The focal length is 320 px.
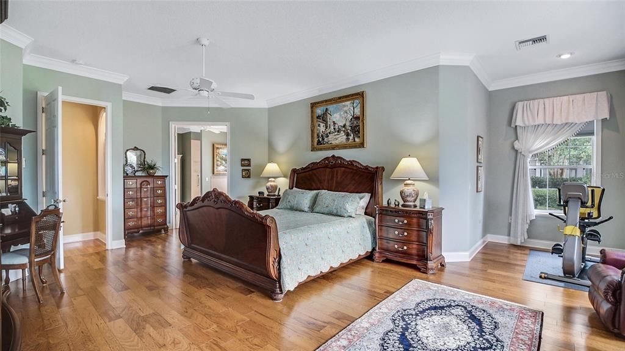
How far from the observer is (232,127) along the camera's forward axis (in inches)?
262

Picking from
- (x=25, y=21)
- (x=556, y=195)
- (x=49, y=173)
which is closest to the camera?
(x=25, y=21)

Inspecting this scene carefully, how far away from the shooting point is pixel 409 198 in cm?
428

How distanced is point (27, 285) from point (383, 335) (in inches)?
151

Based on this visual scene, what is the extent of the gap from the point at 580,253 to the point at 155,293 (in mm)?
4673

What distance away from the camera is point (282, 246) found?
3.23m

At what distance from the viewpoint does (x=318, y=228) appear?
3674mm

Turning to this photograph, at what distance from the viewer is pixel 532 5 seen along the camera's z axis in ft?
10.2

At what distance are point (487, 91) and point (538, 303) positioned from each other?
11.9 ft

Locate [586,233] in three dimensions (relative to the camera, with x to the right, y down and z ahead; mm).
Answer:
(3508, 737, 4121)

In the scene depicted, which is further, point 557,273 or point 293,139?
point 293,139

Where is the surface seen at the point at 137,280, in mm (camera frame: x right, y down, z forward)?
(-2007, 1197, 3688)

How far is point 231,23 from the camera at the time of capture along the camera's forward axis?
342cm

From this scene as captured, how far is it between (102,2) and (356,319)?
3733mm

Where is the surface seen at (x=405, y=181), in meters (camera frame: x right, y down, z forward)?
(1.29, 0.09, 4.46)

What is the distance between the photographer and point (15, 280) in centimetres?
367

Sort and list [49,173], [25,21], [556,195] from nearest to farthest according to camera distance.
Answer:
[25,21]
[49,173]
[556,195]

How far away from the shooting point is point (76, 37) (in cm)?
375

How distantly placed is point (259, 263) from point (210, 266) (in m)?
1.16

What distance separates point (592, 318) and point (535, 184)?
119 inches

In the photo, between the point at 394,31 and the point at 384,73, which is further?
the point at 384,73

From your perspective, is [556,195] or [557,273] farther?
[556,195]

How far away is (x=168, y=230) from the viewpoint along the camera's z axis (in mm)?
6641
